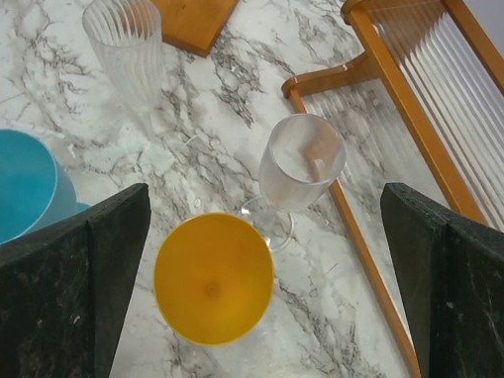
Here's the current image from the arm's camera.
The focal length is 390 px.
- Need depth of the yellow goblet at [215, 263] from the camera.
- It's about 13.6 inches away.
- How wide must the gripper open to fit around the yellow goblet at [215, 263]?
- 3.1 inches
